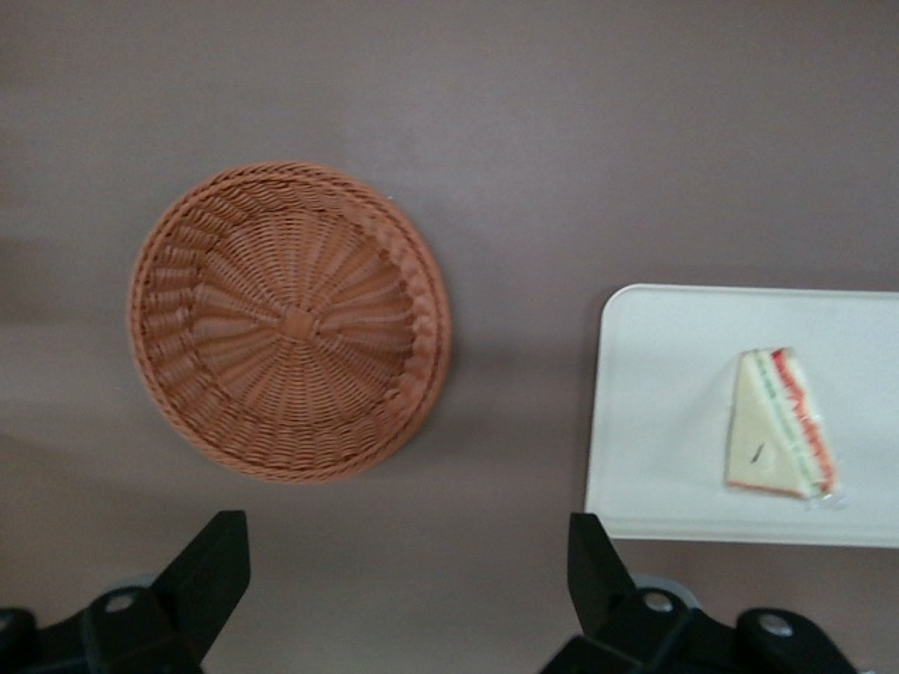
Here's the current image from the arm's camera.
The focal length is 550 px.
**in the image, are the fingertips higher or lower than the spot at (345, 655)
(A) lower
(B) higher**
B

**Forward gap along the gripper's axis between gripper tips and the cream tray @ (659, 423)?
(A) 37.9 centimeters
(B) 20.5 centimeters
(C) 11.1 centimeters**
A

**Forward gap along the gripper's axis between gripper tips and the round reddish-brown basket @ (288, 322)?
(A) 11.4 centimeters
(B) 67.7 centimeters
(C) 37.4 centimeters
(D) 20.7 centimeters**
C

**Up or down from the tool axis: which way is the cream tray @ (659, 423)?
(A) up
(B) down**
B

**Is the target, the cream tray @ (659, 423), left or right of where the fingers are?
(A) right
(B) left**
A

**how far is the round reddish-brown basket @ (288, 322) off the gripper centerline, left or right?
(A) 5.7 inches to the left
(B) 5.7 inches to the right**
A

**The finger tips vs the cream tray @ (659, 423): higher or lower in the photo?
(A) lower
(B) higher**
A

